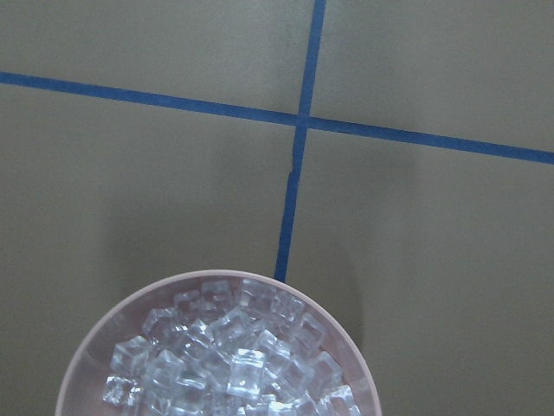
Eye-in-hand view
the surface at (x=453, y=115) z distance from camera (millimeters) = 347
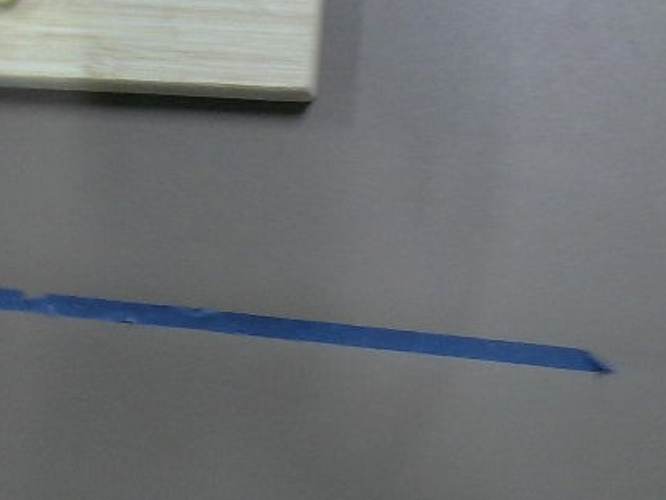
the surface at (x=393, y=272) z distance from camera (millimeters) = 344
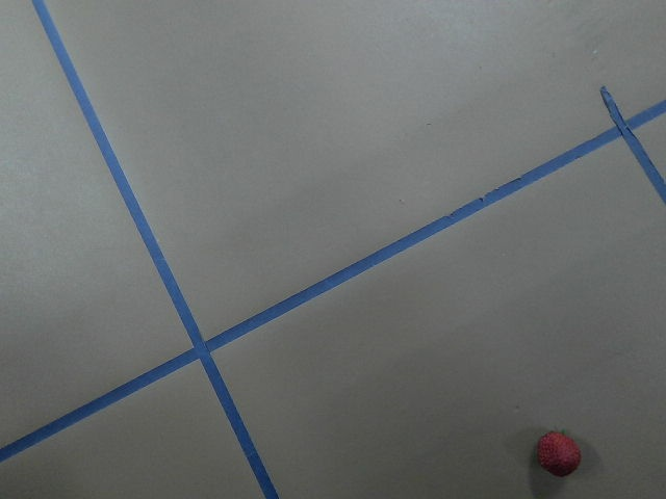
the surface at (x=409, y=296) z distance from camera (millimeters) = 402
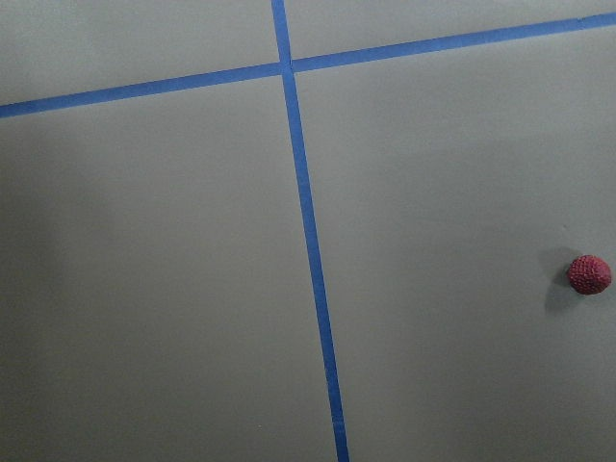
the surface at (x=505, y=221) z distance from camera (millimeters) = 366
